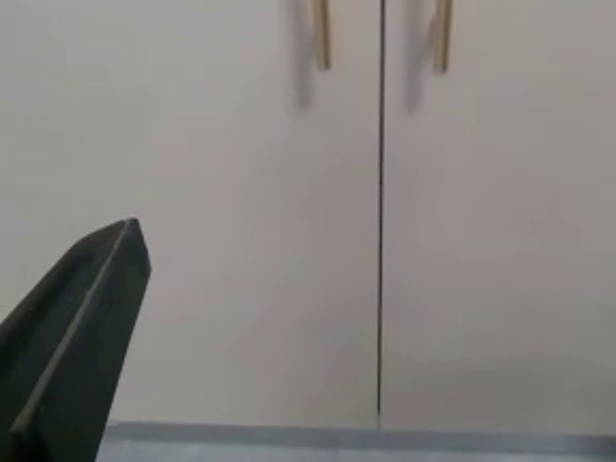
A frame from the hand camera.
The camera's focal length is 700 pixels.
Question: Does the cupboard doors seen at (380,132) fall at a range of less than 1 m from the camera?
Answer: Yes.

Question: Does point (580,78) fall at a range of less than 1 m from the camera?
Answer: Yes.

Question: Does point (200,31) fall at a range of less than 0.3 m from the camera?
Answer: No.

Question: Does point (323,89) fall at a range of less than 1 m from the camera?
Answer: Yes.

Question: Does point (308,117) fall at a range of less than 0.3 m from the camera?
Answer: No.

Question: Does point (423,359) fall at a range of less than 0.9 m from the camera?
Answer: Yes.

